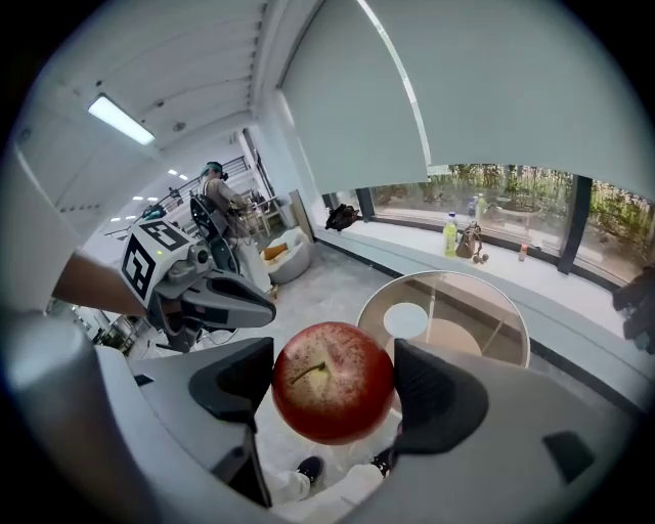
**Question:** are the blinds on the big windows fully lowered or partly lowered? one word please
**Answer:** partly

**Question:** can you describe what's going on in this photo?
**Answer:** a gripper is holding a red apple up close, with a round see-through table just behind it. it's a bright room with a grey floor and a long windowsill with a few things on it, and plants show outside below the blinds. someone is in the background on the left.

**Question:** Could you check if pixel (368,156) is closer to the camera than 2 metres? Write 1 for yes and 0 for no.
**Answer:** 1

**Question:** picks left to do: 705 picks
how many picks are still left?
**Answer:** there are 705 picks left to do.

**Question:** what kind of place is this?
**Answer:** a bright indoor room with big windows

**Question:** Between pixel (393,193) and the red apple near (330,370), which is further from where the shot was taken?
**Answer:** pixel (393,193)

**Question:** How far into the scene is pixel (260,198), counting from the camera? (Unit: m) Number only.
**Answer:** 7.11

